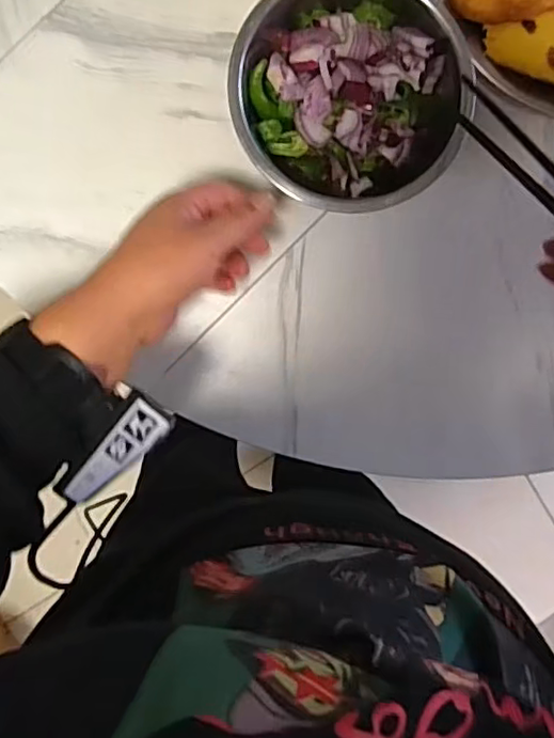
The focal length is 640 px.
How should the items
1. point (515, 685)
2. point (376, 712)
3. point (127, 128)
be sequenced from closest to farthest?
1. point (376, 712)
2. point (515, 685)
3. point (127, 128)

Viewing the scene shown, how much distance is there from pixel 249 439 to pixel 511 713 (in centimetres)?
29.9

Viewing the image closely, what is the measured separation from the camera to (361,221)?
490mm

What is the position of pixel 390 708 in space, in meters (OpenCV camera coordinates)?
(0.035, 0.101, 0.208)

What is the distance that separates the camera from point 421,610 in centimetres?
31.6

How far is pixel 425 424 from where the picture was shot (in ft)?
1.705

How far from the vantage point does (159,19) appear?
0.464 metres

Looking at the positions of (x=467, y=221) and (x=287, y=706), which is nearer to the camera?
(x=287, y=706)

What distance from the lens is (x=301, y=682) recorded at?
0.232 metres

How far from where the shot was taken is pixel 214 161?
18.63 inches

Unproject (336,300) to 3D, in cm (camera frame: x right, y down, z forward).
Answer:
(4.8, -5.6, 50.4)

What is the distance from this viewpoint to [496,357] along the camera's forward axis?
513mm

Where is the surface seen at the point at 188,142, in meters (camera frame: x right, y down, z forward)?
(-0.067, -0.174, 0.474)

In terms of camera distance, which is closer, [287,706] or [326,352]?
[287,706]

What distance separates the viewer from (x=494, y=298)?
0.504 meters

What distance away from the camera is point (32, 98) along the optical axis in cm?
47.3

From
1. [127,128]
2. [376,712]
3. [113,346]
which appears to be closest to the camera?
[376,712]

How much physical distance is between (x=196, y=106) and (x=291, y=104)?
0.259 ft

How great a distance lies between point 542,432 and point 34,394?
38.4 cm

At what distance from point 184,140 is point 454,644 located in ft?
1.228

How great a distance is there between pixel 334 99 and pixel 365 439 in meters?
0.261

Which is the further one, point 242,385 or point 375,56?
point 242,385

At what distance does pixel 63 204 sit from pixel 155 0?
17.0 cm
